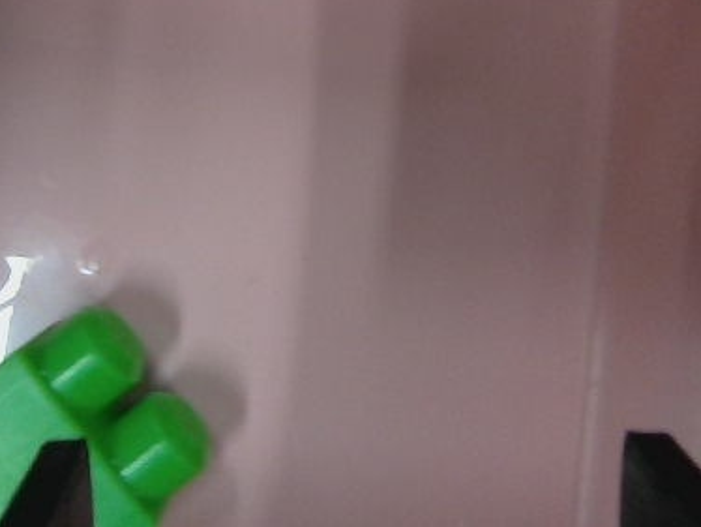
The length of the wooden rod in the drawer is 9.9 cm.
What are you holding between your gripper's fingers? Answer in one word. Nothing
The green brick near (30, 428): how far in front of the fingers, along the direction the hand points, in millimetres? Roughly is fine. About 77 mm
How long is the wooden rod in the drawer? The wooden rod in the drawer is 9.9 cm long.
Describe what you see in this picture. A green toy brick with round studs lies at the lower left on a smooth, shiny pinkish surface, with dark gripper fingertips visible at the bottom corners.
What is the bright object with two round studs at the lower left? A green toy building brick
